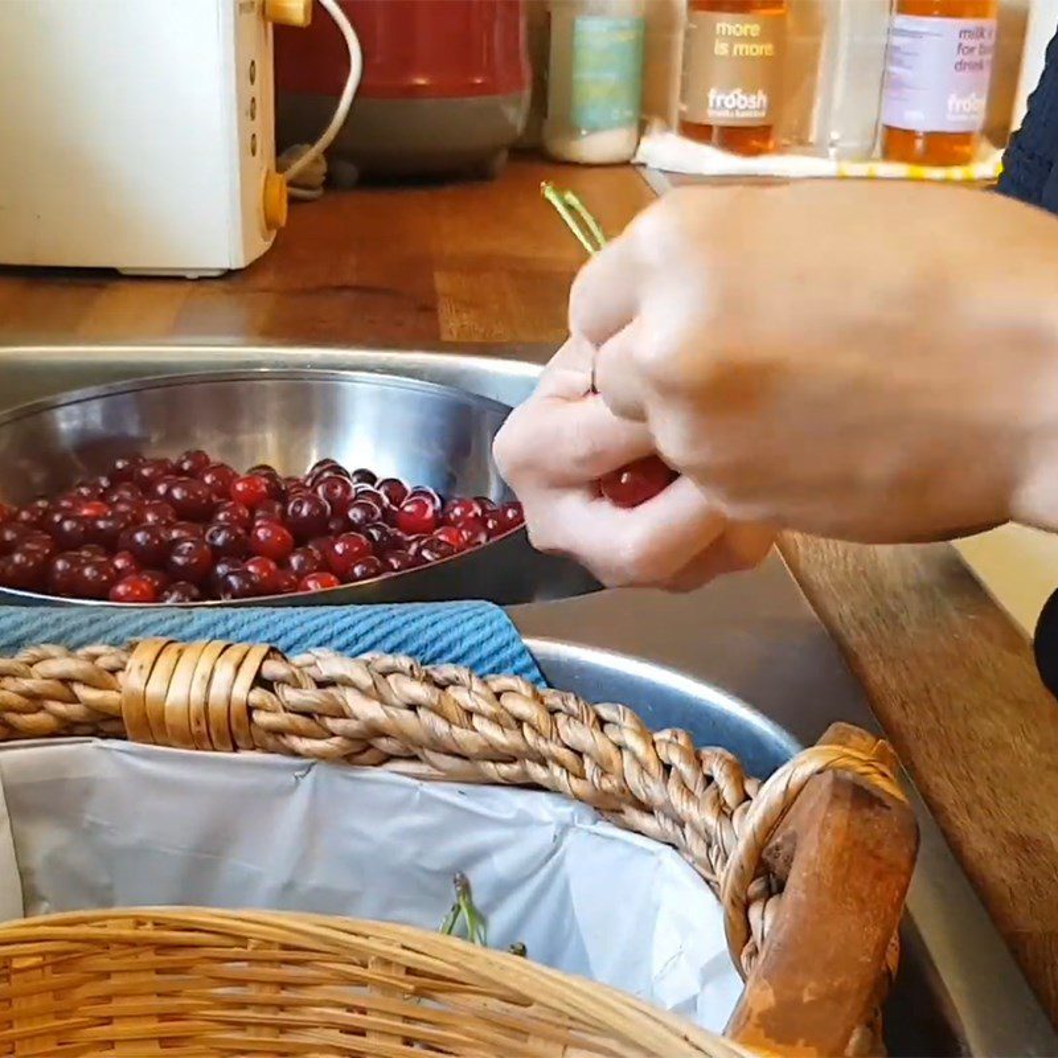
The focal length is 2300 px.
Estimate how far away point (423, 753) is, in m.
0.599
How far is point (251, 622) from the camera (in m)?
0.652
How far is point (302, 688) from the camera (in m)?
0.601
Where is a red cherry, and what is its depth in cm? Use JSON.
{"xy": [636, 482], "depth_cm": 54.9}
